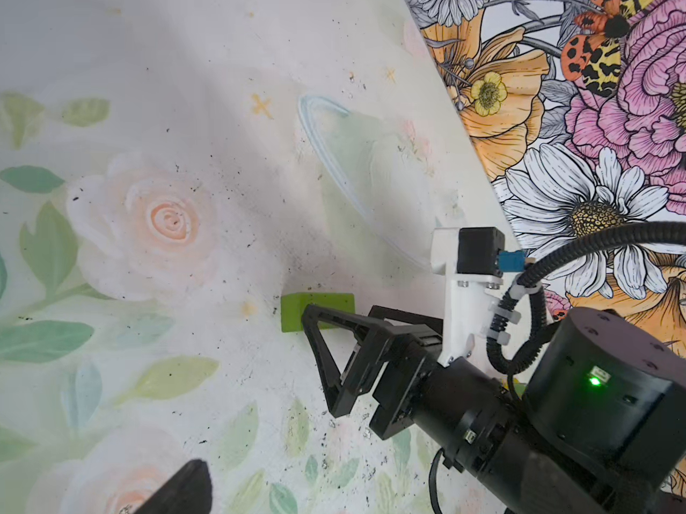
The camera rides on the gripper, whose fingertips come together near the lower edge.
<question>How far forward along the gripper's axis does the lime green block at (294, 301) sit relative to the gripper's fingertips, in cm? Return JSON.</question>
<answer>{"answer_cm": 19.9}</answer>
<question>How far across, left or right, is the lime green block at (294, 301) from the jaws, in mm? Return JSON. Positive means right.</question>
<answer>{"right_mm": -59}</answer>
